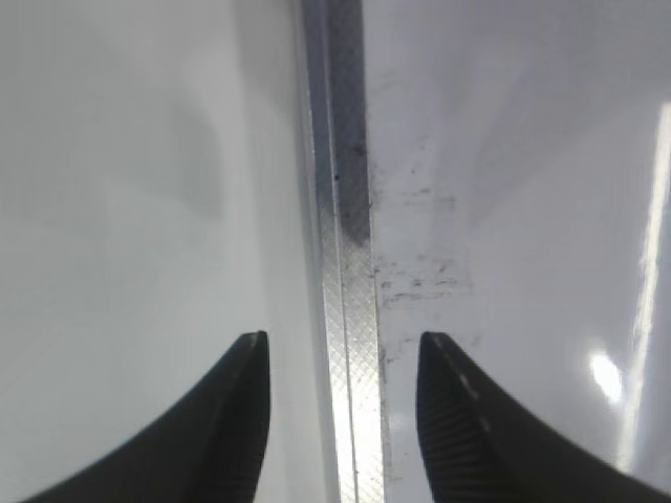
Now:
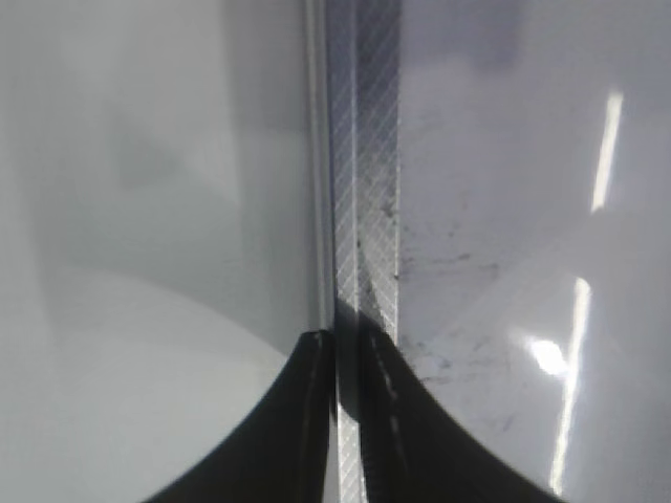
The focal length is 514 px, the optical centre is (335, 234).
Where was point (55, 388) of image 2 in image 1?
[116, 287]
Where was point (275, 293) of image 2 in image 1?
[277, 220]
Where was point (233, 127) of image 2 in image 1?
[241, 89]
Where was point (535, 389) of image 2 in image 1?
[498, 309]
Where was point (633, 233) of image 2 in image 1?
[573, 174]
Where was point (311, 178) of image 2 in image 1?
[301, 128]
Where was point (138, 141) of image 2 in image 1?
[174, 100]
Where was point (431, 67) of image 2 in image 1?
[388, 39]
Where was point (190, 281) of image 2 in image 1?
[213, 208]
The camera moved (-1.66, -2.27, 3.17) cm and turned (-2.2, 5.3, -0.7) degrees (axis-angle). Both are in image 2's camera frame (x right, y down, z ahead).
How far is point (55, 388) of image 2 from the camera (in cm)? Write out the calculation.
Match in image 1: (116, 287)
Lens distortion: small
Without the rotation = (116, 287) rotated by (2.2, -5.3, 0.7) degrees = (58, 266)
Disparity in y = 266 - 388 = -122 px
Pixels from centre = 266 - 234 = 32 px
Depth = (focal length * move down - pixels from centre * move ahead) / disparity = (514 * (-2.27) - 32 * 3.17) / (-122) = (-1166.78 - 101.44) / (-122) = -1268.22 / (-122) = 10.4 cm
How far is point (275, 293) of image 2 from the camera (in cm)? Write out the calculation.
Match in image 1: (277, 220)
Lens distortion: small
Without the rotation = (277, 220) rotated by (2.2, -5.3, 0.7) degrees = (228, 199)
Disparity in y = 199 - 293 = -94 px
Pixels from centre = 199 - 234 = -35 px
Depth = (focal length * move down - pixels from centre * move ahead) / disparity = (514 * (-2.27) - (-35) * 3.17) / (-94) = (-1166.78 - (-110.95)) / (-94) = -1055.83 / (-94) = 11.2 cm
